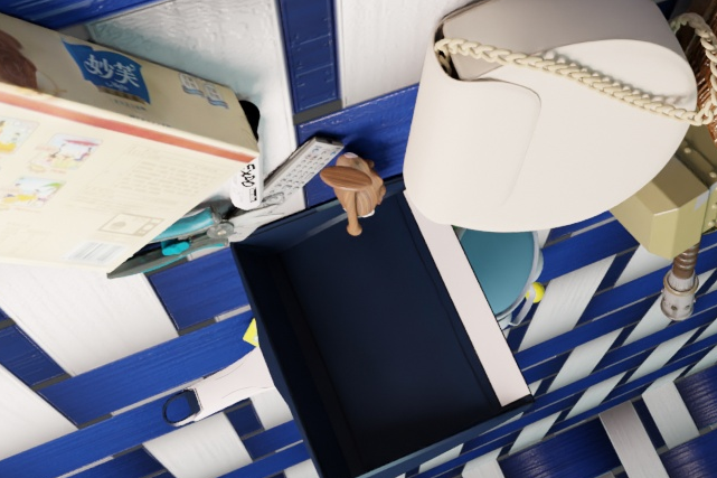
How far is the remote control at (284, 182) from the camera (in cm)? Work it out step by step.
Edges: (336, 137), (235, 241)
True size parallel to the image plane: about 11.5 cm
Apparent size = sqrt((336 - 235)^2 + (241 - 137)^2) = 145 px
Focal length: about 1030 px
Depth = focal length * true size / apparent size = 1030 * 11.5 / 145 = 81.7 cm
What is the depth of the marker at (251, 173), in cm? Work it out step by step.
Edges: (251, 102), (242, 209)
True size parallel to the image plane: about 7.7 cm
Apparent size = sqrt((251 - 242)^2 + (209 - 102)^2) = 107 px
Depth = focal length * true size / apparent size = 1030 * 7.7 / 107 = 74.1 cm
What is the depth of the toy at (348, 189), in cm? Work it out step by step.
Edges: (328, 166), (361, 233)
True size parallel to the image plane: about 6.0 cm
Apparent size = sqrt((361 - 328)^2 + (233 - 166)^2) = 75 px
Depth = focal length * true size / apparent size = 1030 * 6.0 / 75 = 82.4 cm
